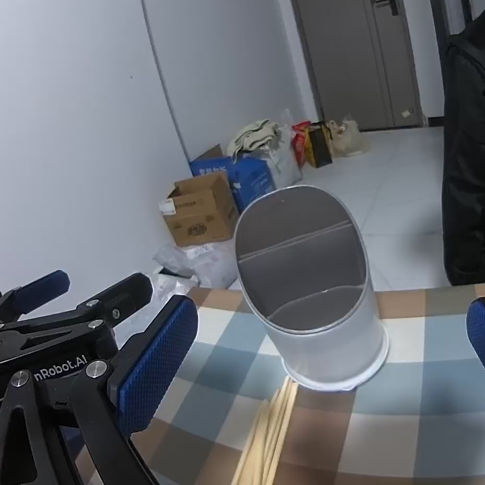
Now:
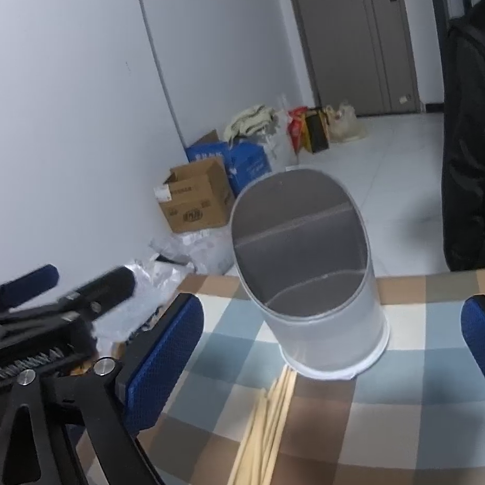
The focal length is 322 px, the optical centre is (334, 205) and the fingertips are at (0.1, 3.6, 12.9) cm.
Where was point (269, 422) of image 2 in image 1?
[270, 431]
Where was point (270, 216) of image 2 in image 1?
[274, 233]
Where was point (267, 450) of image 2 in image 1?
[268, 459]
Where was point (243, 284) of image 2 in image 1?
[246, 298]
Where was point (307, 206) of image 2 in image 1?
[309, 223]
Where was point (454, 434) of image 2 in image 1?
[453, 443]
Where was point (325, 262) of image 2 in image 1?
[326, 277]
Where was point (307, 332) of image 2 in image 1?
[308, 344]
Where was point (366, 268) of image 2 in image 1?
[365, 284]
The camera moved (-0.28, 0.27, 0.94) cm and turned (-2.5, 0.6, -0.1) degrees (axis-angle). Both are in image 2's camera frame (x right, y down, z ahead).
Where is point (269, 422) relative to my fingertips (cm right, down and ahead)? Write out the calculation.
In image 1: (270, 431)
Lens distortion: too large to triangulate
Estimated depth ≈ 24.5 cm
Right of the camera ≈ -6.1 cm
Down from the camera ≈ 20.1 cm
From the fingertips = (right, down, depth) − fingertips = (-6.1, 20.1, 24.5) − (0.1, 3.6, 12.9) = (-6.2, 16.5, 11.6) cm
Between the fingers? no
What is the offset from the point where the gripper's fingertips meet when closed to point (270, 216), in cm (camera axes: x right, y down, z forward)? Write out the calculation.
In image 1: (274, 233)
Lens distortion: small
Corrected for the turn = (274, 233) rotated by (2.5, -0.6, 0.1) degrees = (271, 219)
Shift in y = 219 − 216 = 3 px, too small to triangulate
Estimated depth ≈ 28.6 cm
Right of the camera = (x − centre x) × depth ÷ focal length = (270 − 334) × 28.6 ÷ 322 = -5.7 cm
Down from the camera = (y − centre y) × depth ÷ focal length = (216 − 205) × 28.6 ÷ 322 = 1.0 cm
From the fingertips = (right, down, depth) − fingertips = (-5.7, 1.0, 28.6) − (0.1, 3.6, 12.9) = (-5.8, -2.6, 15.7) cm
Between the fingers? no
